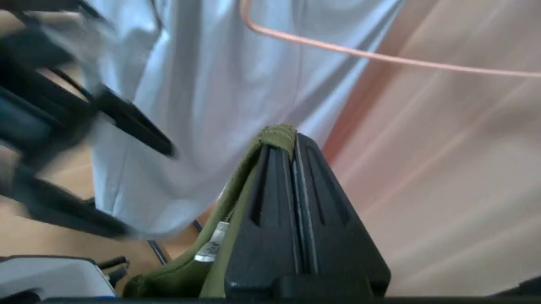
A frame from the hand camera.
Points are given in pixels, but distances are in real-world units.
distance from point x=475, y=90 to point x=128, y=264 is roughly 933 mm
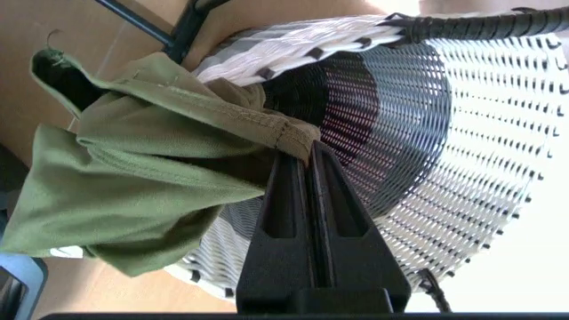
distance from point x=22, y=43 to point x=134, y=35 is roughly 156 mm
